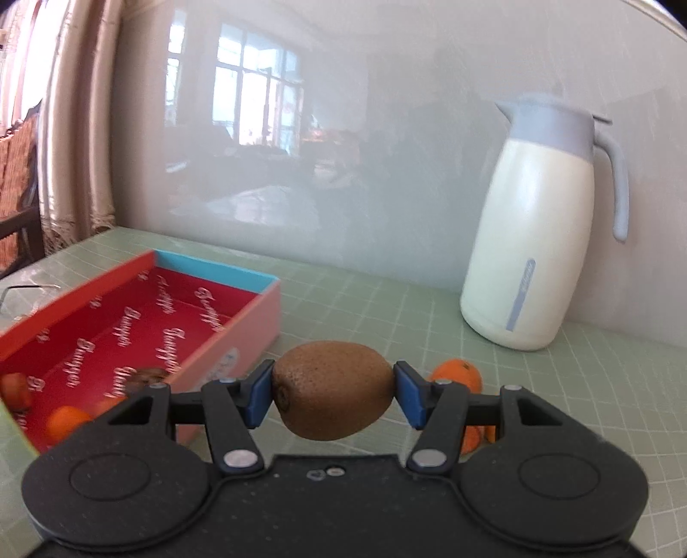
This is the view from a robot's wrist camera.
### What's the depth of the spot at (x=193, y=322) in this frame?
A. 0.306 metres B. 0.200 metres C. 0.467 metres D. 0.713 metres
A

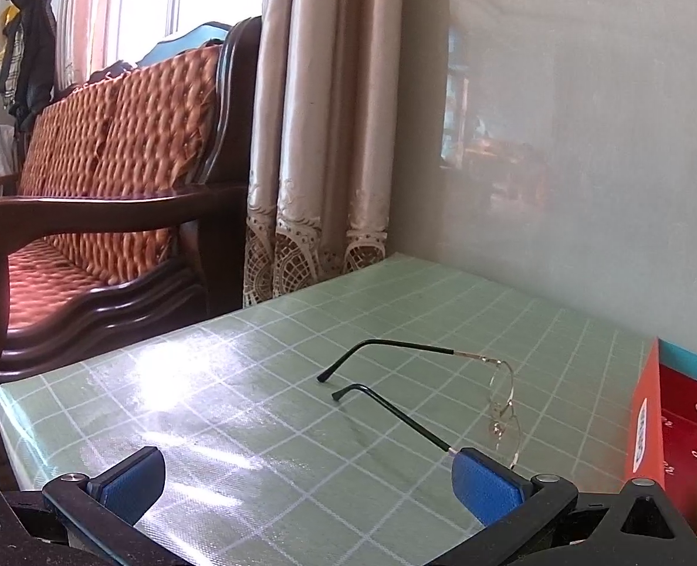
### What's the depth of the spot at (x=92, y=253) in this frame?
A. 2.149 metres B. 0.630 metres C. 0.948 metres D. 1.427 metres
C

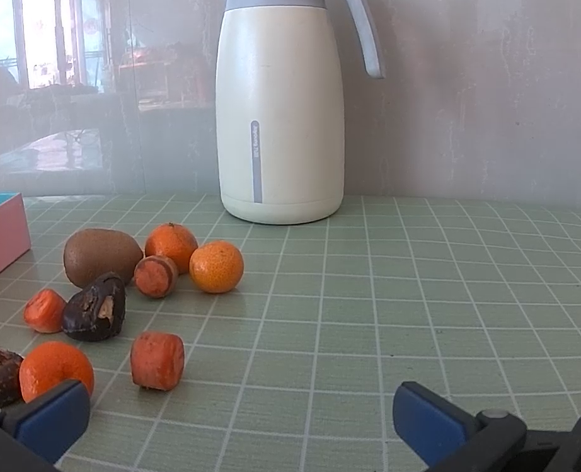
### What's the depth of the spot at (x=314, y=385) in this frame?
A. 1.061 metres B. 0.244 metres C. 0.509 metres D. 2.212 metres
B

